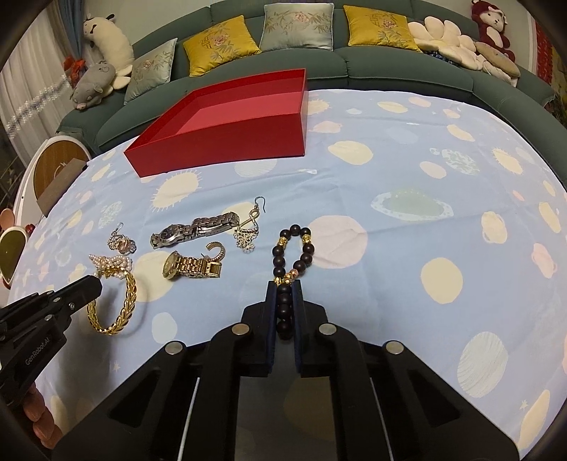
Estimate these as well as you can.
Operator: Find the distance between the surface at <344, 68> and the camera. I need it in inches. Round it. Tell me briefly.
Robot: About 27 inches from the camera.
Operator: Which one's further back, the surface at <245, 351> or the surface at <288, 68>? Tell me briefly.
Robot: The surface at <288, 68>.
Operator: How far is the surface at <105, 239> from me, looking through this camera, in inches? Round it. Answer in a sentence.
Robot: It's about 8 inches away.
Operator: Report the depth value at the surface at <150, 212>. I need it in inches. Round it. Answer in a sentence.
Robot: It's about 8 inches away.
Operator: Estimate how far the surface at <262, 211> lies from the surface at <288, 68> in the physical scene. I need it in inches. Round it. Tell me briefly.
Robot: Roughly 33 inches.
